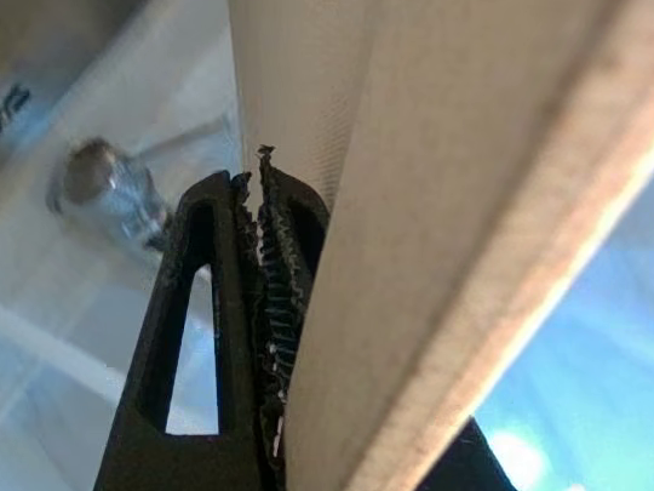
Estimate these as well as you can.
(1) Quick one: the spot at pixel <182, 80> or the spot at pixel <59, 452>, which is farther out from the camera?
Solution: The spot at pixel <182, 80> is further away.
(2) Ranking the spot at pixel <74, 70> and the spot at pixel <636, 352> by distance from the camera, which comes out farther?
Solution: The spot at pixel <636, 352>, it's more distant.
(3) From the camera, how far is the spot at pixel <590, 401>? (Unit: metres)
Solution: Looks like 0.606m.
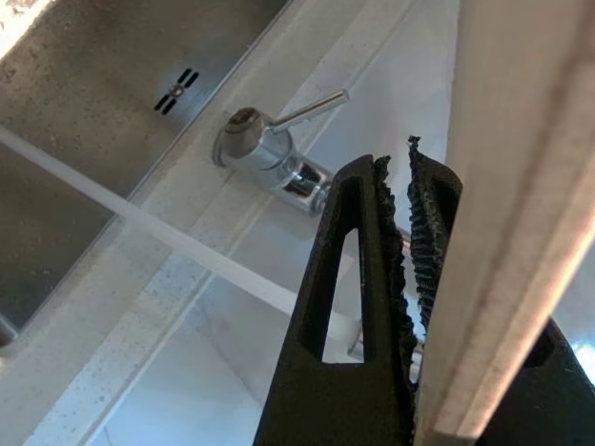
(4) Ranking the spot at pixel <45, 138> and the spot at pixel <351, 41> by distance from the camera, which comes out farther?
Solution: The spot at pixel <351, 41>, it's more distant.
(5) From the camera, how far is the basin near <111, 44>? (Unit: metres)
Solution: Looks like 0.576m.
